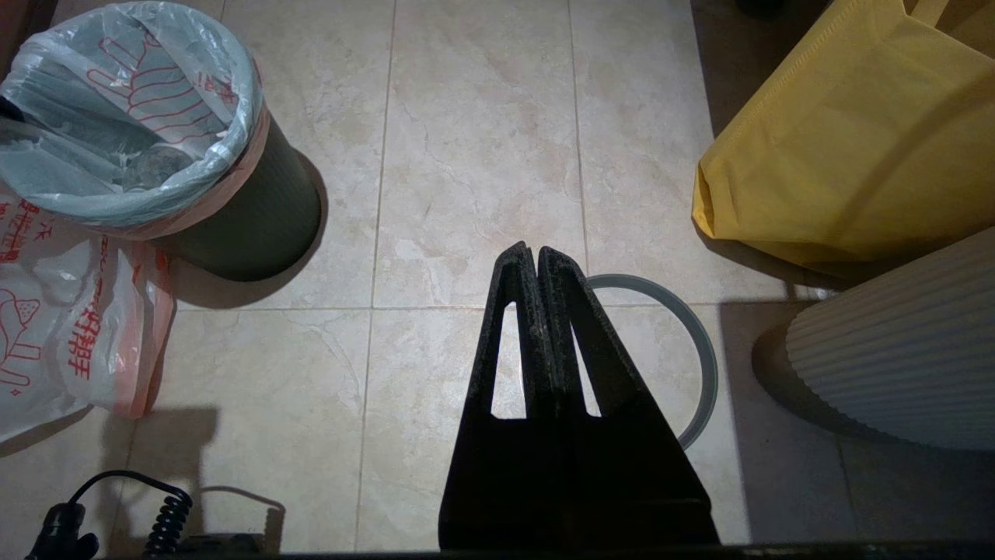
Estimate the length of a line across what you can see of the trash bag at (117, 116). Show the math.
Actual size ≈ 24.4 cm
Edges: (25, 116), (258, 116)
Size in the image = 258 - 25 = 233 px
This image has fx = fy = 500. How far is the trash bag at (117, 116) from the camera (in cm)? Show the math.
Distance = focal length × actual size / size in the image = 500 × 24.4 / 233 = 52.4 cm
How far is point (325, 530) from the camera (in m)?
0.616
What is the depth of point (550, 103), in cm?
79.3
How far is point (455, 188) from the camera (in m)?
0.753
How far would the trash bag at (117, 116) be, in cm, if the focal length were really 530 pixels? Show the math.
Distance = focal length × actual size / size in the image = 530 × 24.4 / 233 = 55.5 cm
